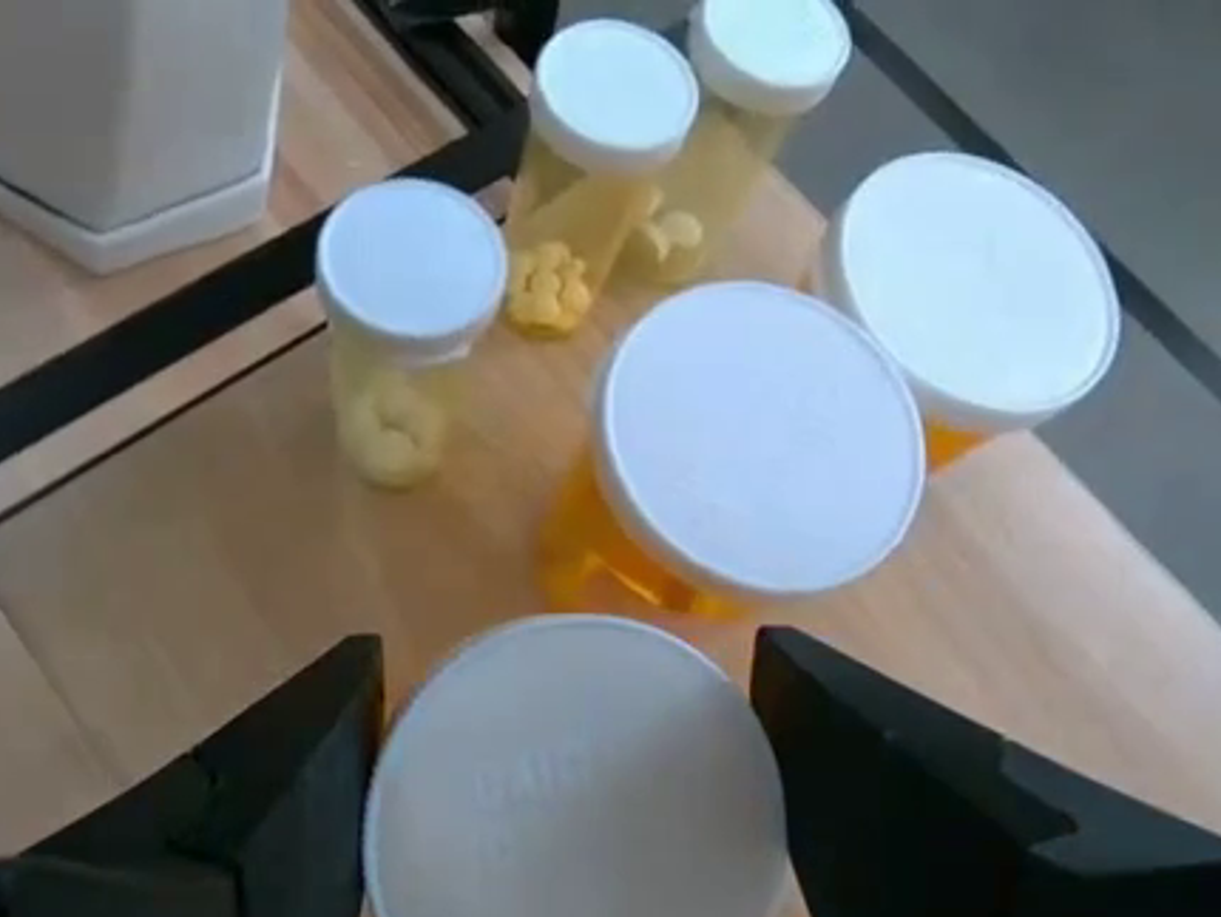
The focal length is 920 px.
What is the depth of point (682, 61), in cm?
14.8
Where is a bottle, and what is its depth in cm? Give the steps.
Position in the image: (410, 265)
Edge pixels: (330, 333), (481, 333)
Span in pixels = 481 - 330 = 151 px
True span ≈ 2.1 cm
Depth = focal length × true span / span in pixels = 920 × 2.1 / 151 = 12.8 cm
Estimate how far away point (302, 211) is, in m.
0.37
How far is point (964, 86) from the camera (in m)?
1.62
